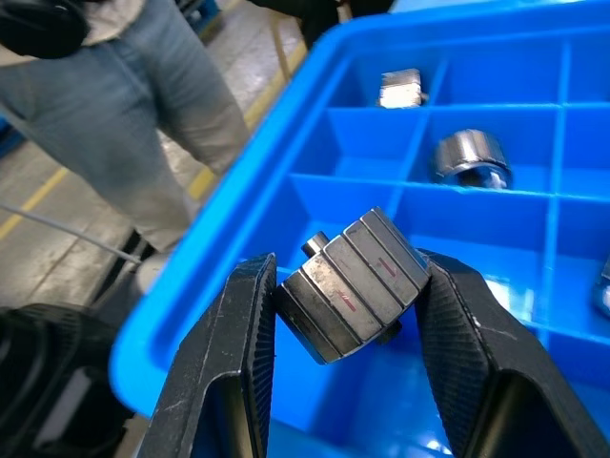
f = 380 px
far object the spot at (197, 69) vs the spot at (278, 210) - The spot at (197, 69)
the spot at (120, 350) depth from viewpoint - 125 mm
depth reading for the spot at (139, 308) - 132 mm
depth to the spot at (355, 79) - 206 mm
the spot at (317, 331) camera range - 85 mm
the spot at (213, 312) depth (from camera) - 73 mm
